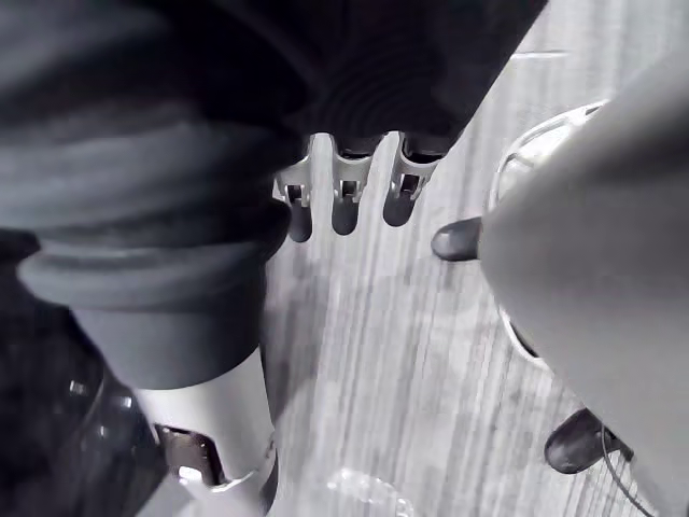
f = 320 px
Q1. Is point x=339, y=77 nearer the camera than point x=82, y=23 is?
Options: Yes | No
A1. No

Q2. Is point x=279, y=240 nearer the camera than point x=564, y=107 is?
Options: Yes | No
A2. Yes

Q3. Is point x=236, y=466 nearer the camera than point x=362, y=417 is?
Options: Yes | No
A3. Yes

Q4. I want to know how far point x=362, y=417 is from point x=564, y=107.
Options: 66.2 cm | 220.4 cm | 36.3 cm | 120.8 cm
A4. 66.2 cm

Q5. So how far away from us is point x=338, y=128 in this picture?
Options: 4.1 cm | 7.9 cm
A5. 7.9 cm

Q6. Checking: how far is point x=339, y=77 from point x=279, y=240?
Options: 1.6 cm | 3.4 cm
A6. 3.4 cm

Q7. Let me check the distance from point x=82, y=23 to point x=338, y=128.
Options: 5.4 cm | 2.3 cm | 3.5 cm | 1.5 cm
A7. 5.4 cm

